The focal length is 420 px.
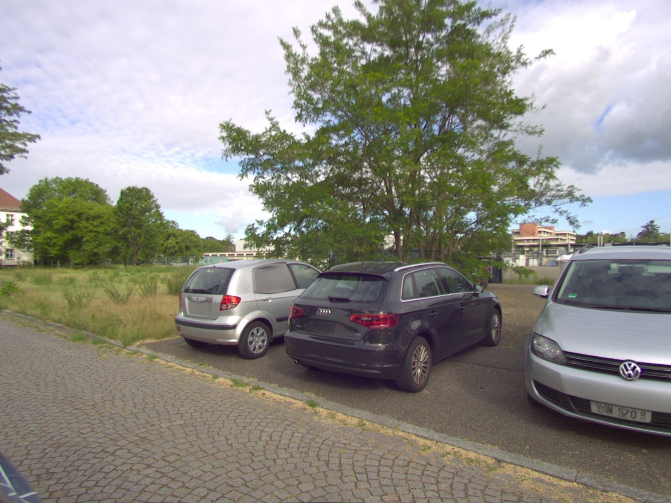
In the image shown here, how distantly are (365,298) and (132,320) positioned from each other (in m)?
6.47

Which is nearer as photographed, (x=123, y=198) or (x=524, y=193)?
(x=524, y=193)

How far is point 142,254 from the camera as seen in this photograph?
5611cm

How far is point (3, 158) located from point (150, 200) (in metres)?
18.1

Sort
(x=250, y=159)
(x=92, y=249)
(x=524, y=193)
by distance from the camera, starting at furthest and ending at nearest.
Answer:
(x=92, y=249) > (x=524, y=193) > (x=250, y=159)

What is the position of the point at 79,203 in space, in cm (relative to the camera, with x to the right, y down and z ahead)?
(-4104, -747, 6602)

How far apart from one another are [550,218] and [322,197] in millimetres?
8091

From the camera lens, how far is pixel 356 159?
11.0 meters

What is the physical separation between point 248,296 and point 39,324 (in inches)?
279

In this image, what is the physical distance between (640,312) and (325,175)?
379 inches

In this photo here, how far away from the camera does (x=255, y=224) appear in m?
11.8

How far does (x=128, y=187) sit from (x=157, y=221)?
5638 mm

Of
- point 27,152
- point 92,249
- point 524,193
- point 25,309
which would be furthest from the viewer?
point 92,249

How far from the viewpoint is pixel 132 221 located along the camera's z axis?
57.4 m

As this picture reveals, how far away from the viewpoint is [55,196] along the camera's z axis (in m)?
75.1

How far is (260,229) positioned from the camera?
1179 cm

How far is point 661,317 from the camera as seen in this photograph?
143 inches

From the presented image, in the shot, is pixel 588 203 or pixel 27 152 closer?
pixel 588 203

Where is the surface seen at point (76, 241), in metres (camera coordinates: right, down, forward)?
(-44.07, -1.68, 70.16)

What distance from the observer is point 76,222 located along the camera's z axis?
210ft

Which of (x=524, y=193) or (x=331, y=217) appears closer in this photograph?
(x=331, y=217)

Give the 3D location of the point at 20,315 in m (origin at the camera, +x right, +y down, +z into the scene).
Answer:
(-8.87, 1.76, 11.57)

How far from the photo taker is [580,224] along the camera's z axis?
14.5 m
